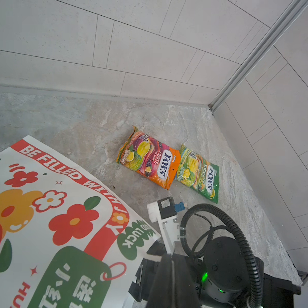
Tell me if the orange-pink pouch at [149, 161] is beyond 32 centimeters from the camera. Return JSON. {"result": true}
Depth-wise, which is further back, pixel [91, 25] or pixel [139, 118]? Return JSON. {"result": "pixel [139, 118]"}
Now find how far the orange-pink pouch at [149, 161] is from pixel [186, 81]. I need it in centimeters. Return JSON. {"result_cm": 35.7}
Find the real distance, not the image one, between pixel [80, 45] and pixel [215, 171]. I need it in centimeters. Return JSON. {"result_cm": 50.3}
